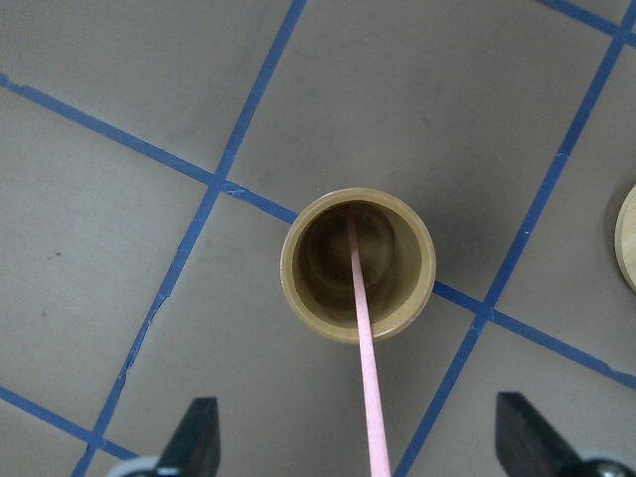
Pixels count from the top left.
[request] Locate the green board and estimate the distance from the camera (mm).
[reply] no green board in this image
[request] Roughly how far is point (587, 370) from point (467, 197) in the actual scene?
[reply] 167 millimeters
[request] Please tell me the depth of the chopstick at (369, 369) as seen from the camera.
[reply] 216 millimeters
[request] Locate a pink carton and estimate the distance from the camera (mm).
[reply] not in view
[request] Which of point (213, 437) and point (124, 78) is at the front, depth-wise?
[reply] point (213, 437)
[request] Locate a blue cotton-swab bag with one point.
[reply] not visible
